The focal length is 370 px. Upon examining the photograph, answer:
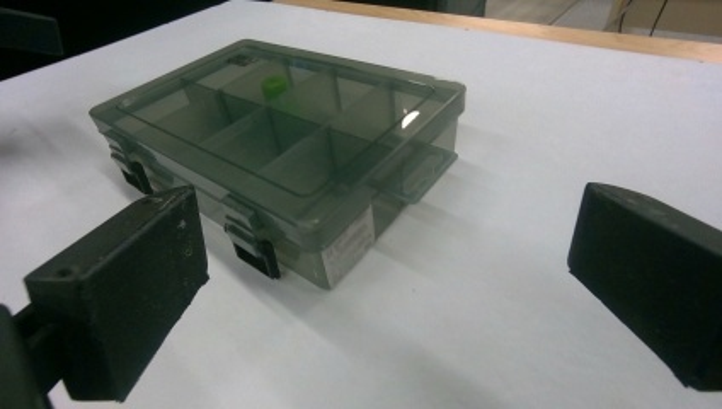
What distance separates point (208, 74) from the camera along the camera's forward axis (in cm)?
27.4

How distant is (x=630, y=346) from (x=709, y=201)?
0.10 m

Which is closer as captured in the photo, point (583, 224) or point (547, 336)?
point (583, 224)

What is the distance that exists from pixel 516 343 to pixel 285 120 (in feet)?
0.54

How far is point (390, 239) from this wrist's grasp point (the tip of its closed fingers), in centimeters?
8.0

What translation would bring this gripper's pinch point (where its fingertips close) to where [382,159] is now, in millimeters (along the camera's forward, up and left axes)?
(54, 27, -1)

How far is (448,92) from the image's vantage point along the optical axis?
0.21 meters

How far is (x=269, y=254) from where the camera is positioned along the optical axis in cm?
16.6

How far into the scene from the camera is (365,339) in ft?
0.50

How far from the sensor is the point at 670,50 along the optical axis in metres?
0.36

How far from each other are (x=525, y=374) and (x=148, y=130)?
22.0 centimetres

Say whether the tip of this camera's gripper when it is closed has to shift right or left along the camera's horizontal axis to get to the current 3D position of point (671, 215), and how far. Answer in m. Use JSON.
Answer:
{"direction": "right", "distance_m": 0.050}

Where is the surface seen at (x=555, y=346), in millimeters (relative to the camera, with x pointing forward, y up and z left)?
(143, -55, -76)

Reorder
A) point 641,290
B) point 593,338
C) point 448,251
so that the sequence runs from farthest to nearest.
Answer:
point 448,251, point 593,338, point 641,290

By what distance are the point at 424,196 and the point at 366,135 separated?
53mm

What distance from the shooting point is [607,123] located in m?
0.25

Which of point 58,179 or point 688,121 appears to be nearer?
point 688,121

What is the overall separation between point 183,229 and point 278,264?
0.361 feet

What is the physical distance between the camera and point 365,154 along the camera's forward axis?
0.563 feet

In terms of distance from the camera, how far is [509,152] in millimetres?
234

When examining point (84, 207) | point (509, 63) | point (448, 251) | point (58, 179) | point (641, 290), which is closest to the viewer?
point (641, 290)

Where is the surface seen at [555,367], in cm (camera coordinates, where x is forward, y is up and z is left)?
(13.7, -6.1, -7.3)

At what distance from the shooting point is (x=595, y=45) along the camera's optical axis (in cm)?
38.2

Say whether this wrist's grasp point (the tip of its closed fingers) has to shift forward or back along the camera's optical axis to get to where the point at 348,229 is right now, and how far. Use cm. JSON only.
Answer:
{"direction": "forward", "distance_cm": 5.0}

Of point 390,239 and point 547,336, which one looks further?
point 390,239

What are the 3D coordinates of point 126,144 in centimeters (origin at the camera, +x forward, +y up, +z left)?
(21.5, 3.5, 13.6)
